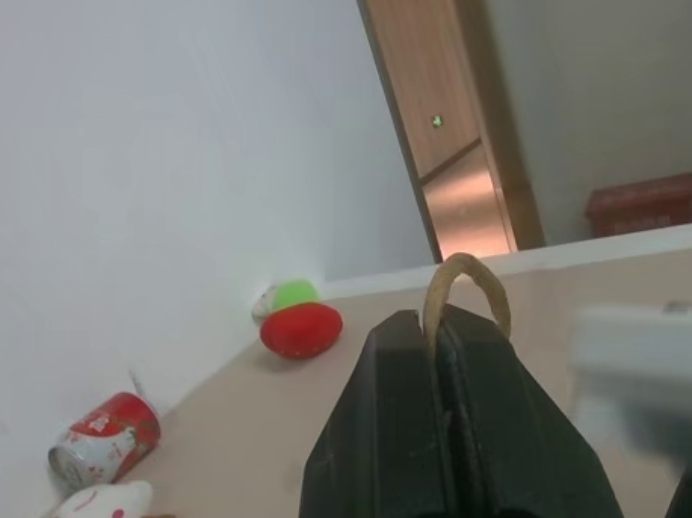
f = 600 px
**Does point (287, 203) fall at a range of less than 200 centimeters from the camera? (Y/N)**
Y.

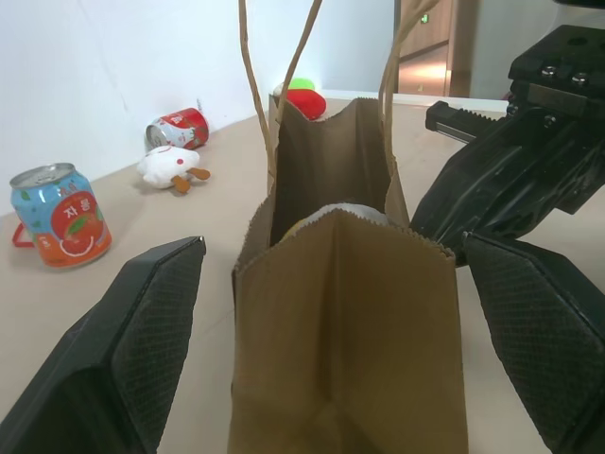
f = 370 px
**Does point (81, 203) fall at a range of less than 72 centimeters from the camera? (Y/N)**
Y.

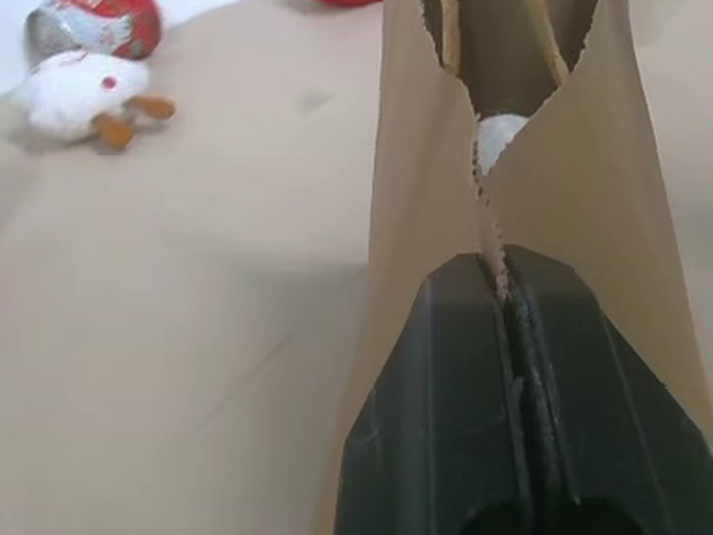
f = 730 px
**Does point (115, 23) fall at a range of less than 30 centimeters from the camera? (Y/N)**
N.

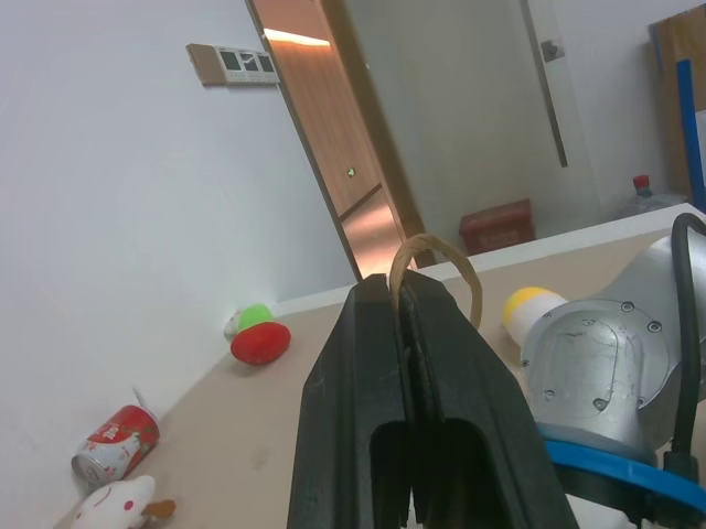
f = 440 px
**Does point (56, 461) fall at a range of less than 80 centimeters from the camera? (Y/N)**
Y.

